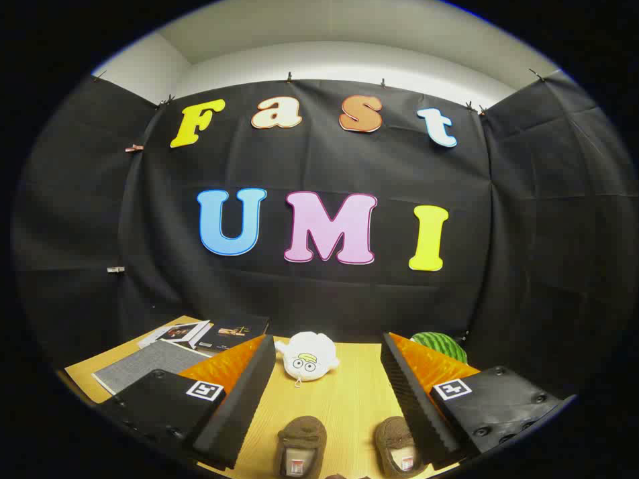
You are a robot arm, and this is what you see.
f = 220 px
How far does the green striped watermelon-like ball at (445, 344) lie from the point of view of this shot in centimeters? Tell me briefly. It's roughly 46.9 cm from the lens.
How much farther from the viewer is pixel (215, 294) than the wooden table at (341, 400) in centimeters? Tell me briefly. 49.5 cm, approximately.
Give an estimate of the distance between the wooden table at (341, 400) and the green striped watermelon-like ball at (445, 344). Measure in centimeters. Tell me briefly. 33.1 cm
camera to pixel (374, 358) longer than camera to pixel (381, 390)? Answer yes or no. Yes
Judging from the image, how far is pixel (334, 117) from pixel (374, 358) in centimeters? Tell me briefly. Close to 111.2 cm.
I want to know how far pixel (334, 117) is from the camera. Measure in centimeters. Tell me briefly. Its depth is about 83.9 cm.
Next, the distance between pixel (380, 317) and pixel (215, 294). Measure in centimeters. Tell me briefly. roughly 73.8 cm
